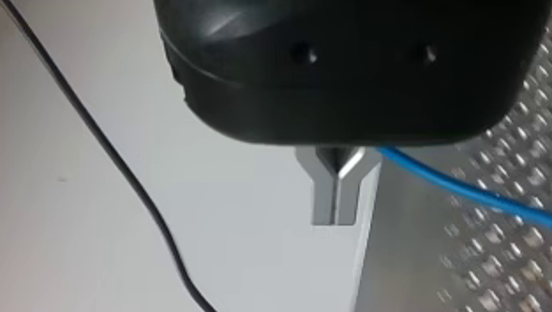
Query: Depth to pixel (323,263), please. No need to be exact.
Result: around 32 centimetres
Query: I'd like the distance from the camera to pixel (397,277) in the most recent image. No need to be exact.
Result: around 30 centimetres
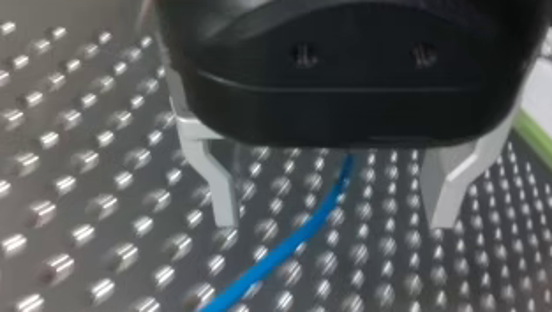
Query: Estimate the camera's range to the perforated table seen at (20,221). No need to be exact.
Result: around 16 centimetres
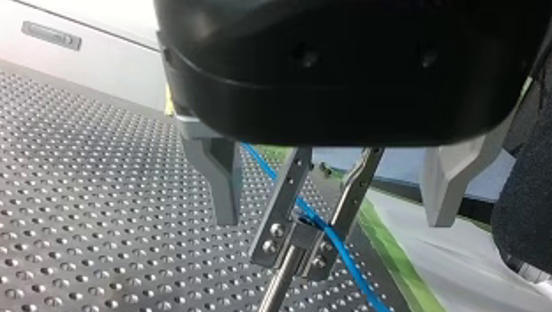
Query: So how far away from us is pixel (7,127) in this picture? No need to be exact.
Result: around 52 centimetres
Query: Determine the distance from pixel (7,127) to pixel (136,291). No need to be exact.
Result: around 28 centimetres
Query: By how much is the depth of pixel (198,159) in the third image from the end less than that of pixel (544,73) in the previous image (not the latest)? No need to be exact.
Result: 10 centimetres
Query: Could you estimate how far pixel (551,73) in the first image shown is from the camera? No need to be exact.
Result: around 35 centimetres
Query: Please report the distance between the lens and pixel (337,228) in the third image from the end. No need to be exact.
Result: around 33 centimetres
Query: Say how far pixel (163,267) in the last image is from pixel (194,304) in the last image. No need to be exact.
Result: around 4 centimetres
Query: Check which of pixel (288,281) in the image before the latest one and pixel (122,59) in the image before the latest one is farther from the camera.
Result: pixel (122,59) in the image before the latest one
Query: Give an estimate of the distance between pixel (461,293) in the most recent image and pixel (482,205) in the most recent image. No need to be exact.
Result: around 42 centimetres
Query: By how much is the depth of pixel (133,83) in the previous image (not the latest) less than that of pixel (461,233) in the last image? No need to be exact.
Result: 58 centimetres
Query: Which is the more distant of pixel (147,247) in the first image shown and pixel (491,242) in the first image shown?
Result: pixel (147,247) in the first image shown
